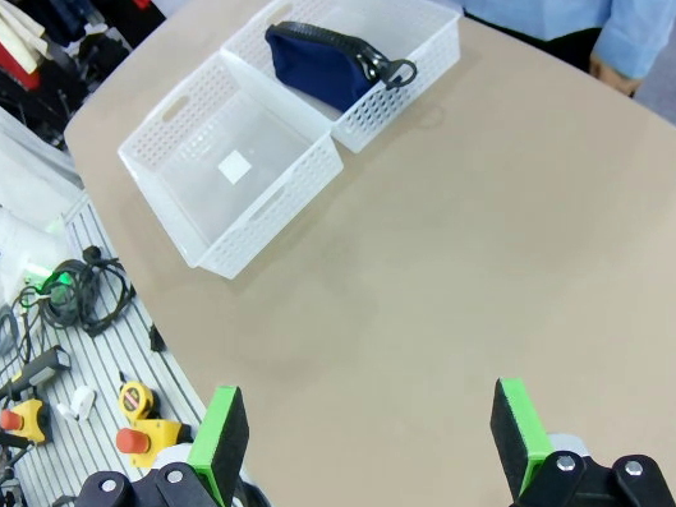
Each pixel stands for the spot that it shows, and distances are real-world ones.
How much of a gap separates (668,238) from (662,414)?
0.563 feet

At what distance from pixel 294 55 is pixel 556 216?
1.282 feet

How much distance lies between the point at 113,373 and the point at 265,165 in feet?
1.540

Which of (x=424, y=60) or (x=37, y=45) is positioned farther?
(x=37, y=45)

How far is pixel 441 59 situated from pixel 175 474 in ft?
1.779

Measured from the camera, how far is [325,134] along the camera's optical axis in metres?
0.482

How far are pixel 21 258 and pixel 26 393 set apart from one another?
0.916ft

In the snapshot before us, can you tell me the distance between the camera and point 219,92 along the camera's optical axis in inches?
26.37

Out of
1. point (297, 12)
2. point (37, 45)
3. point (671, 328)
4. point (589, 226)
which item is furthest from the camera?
point (37, 45)

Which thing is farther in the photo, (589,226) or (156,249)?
(156,249)

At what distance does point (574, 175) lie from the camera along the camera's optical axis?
17.26 inches

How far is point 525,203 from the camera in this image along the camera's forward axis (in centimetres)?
44.8

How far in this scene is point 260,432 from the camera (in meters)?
0.458

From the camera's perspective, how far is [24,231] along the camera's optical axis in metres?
0.821

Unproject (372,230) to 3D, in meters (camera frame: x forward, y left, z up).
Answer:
(0.502, -0.037, 0.025)

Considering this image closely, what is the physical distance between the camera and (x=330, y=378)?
1.488 ft

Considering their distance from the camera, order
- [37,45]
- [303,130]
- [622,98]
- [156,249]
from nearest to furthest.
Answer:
1. [622,98]
2. [303,130]
3. [156,249]
4. [37,45]

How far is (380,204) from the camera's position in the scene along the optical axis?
0.511 metres

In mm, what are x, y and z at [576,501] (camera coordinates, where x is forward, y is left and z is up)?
(91, -57, -60)

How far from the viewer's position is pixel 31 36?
1.419 m

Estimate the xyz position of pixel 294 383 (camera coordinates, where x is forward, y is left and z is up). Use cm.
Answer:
(46.6, 4.6, -13.4)

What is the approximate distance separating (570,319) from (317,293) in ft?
0.854

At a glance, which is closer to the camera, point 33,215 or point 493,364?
point 493,364
